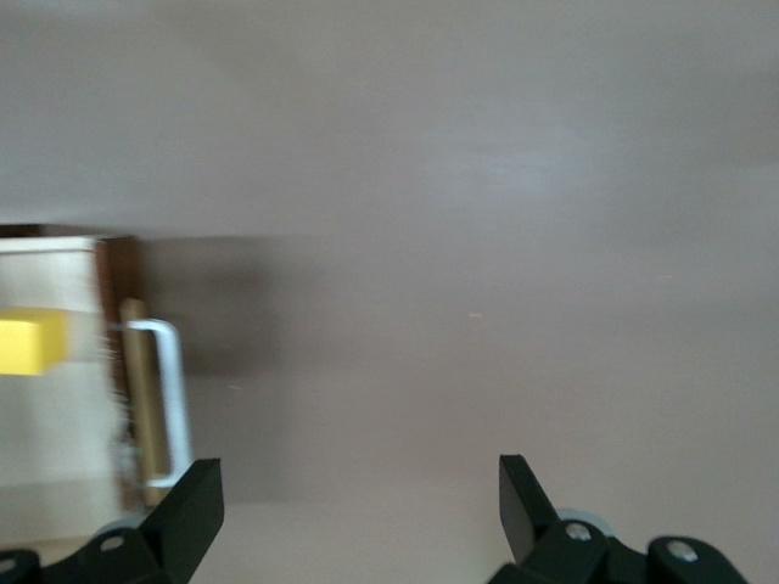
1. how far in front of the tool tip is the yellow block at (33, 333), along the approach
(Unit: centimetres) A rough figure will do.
The yellow block at (33, 333): 28 centimetres.
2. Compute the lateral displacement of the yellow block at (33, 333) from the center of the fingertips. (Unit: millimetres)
Close to 324 millimetres to the left.
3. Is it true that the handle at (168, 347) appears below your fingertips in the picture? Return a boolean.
False.
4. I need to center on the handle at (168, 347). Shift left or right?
My answer: left.
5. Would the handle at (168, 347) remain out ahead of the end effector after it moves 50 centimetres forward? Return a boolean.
false
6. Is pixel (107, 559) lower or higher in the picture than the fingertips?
Pixel (107, 559) is lower in the picture.
